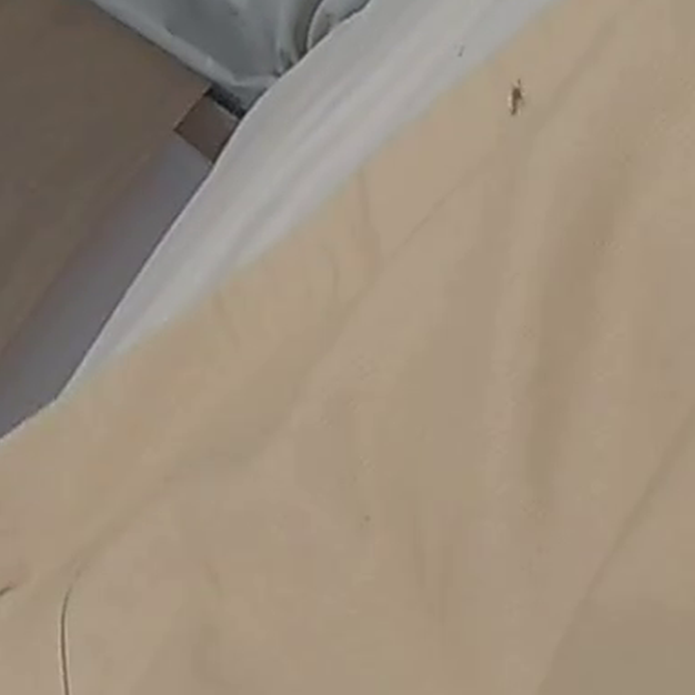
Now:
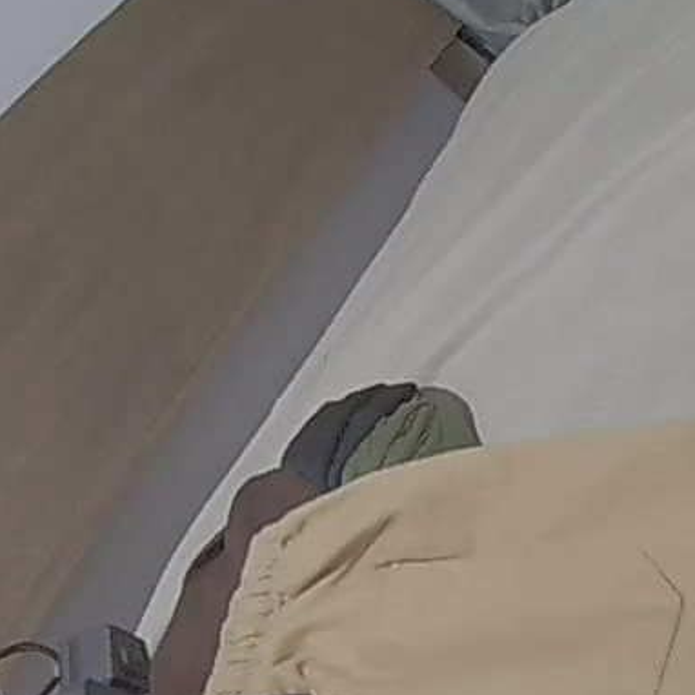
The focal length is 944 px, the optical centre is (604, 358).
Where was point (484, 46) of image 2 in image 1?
[235, 102]
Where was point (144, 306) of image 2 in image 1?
out of view
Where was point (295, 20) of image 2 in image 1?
[14, 87]
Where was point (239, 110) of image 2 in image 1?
out of view
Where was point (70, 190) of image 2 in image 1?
out of view
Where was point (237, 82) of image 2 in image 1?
out of view
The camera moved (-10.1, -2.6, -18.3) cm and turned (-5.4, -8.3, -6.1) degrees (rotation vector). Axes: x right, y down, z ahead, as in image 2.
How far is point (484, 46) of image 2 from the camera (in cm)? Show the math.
Match in image 1: (235, 102)
Lens distortion: too large to triangulate
Estimated depth ≈ 150.8 cm
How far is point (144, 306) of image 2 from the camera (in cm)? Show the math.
Match in image 1: out of view, so can't triangulate
Estimated depth ≈ 106.5 cm
